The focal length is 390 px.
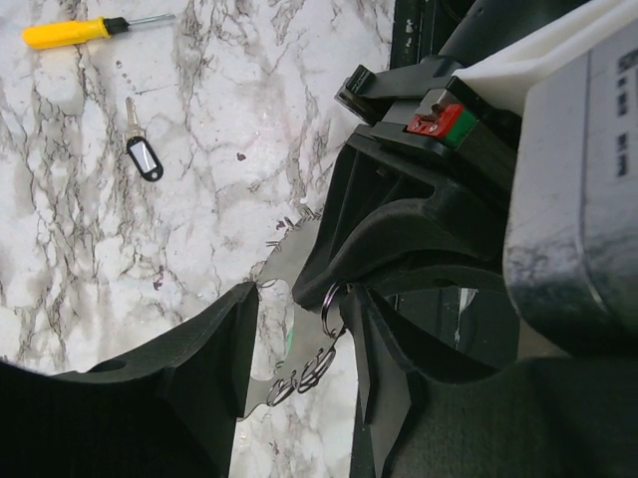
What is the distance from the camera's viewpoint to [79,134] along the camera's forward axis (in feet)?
1.273

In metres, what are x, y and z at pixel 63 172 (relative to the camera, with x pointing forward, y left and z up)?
(0.387, 0.259, 0.071)

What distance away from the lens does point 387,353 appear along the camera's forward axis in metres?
0.084

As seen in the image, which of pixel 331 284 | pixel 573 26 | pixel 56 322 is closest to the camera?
pixel 573 26

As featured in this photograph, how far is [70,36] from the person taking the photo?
37.7 cm

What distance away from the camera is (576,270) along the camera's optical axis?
0.038 m

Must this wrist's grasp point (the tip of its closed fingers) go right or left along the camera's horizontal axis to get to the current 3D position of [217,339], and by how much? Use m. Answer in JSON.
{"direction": "left", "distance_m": 0.019}

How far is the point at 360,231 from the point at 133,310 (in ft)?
1.092

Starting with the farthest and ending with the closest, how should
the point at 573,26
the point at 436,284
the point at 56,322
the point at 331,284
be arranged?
1. the point at 56,322
2. the point at 331,284
3. the point at 436,284
4. the point at 573,26

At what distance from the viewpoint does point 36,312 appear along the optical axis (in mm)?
382

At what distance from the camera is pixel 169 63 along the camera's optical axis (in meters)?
0.392

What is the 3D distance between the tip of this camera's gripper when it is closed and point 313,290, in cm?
2.0

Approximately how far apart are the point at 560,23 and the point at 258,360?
37.1 centimetres

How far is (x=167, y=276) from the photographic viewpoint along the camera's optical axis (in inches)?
15.21

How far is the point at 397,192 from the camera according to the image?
0.123 metres

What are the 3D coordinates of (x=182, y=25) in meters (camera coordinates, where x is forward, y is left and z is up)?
(0.393, 0.142, 0.222)

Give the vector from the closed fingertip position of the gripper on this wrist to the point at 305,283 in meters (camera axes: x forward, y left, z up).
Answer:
(0.029, 0.001, 0.001)

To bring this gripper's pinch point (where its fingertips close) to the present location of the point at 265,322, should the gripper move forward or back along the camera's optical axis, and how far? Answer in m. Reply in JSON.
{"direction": "forward", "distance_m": 0.238}

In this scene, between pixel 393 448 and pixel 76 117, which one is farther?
pixel 76 117

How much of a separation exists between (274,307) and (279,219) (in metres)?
0.087

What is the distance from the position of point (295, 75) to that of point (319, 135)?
0.220 feet

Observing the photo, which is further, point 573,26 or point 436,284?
point 436,284

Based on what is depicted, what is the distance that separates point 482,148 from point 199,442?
3.36 inches

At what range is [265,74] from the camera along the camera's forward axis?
0.394m

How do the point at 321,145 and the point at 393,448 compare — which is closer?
the point at 393,448

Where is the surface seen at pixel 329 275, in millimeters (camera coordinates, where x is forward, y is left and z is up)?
(156, -3, -13)

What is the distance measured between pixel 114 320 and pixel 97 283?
1.59 inches
